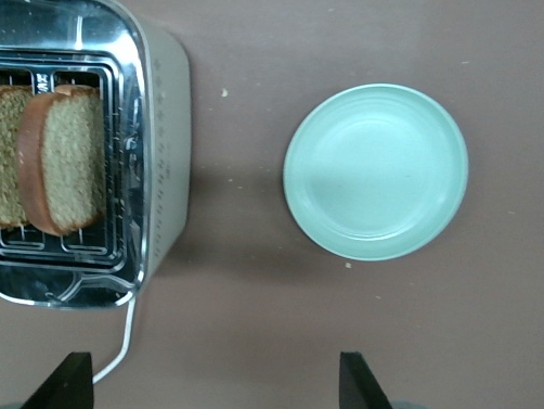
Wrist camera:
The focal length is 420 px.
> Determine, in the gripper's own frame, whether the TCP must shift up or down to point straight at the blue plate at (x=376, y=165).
up
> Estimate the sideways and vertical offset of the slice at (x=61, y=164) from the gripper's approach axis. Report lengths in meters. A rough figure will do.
left by 0.12 meters / up by 0.08 meters
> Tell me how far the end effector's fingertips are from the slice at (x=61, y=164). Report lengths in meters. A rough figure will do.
0.19 meters
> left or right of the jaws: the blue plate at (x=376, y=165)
right
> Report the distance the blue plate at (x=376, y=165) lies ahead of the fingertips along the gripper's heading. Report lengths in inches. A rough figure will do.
13 inches
